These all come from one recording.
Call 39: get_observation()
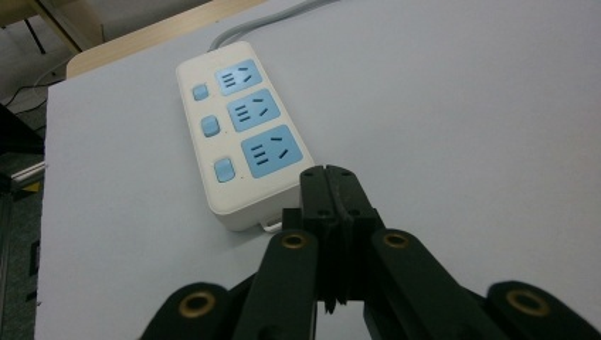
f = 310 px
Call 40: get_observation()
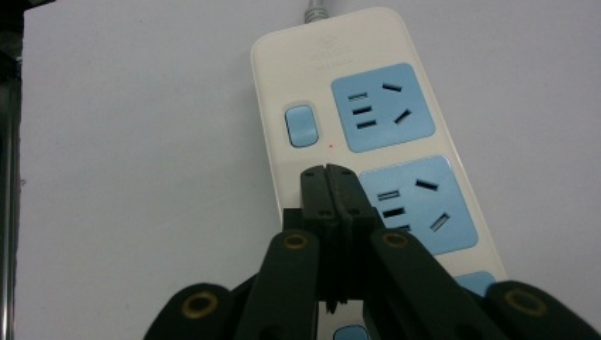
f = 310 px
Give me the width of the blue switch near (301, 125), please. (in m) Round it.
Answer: about 0.01m
